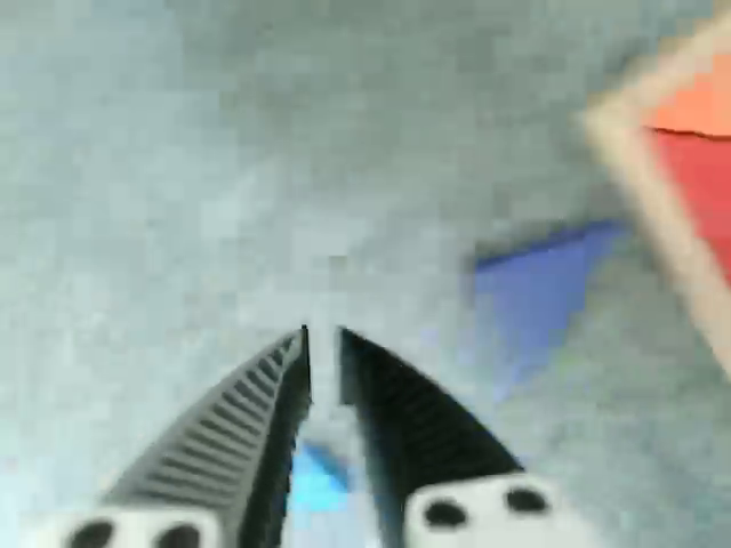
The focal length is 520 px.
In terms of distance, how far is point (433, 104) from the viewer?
0.439ft

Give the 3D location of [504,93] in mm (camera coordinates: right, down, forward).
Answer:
(38, -44, 132)

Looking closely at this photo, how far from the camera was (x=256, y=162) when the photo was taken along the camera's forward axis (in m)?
0.14

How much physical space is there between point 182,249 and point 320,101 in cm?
5.9

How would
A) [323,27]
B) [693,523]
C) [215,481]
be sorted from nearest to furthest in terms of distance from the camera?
1. [215,481]
2. [323,27]
3. [693,523]

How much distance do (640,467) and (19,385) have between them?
21.8cm

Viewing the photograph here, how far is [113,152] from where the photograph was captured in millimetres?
140

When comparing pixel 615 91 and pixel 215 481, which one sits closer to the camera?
pixel 215 481

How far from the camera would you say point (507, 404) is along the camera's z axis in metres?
0.18

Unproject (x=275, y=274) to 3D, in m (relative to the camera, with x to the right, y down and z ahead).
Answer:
(-0.023, 0.002, 0.155)

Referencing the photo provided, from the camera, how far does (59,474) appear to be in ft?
0.64

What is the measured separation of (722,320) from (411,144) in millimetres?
109

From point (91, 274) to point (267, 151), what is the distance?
0.07m

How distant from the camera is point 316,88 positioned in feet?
0.44

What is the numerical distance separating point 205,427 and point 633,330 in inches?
5.26

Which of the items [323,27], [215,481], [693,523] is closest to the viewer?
[215,481]

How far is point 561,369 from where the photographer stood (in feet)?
0.55

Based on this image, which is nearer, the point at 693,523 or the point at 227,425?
the point at 227,425

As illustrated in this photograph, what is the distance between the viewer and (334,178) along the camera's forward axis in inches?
5.62

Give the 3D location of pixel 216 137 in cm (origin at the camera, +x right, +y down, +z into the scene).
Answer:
(-3.6, -3.5, 13.9)

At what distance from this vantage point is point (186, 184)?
0.473ft

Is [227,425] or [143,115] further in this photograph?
[143,115]

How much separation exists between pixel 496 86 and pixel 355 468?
0.442 feet
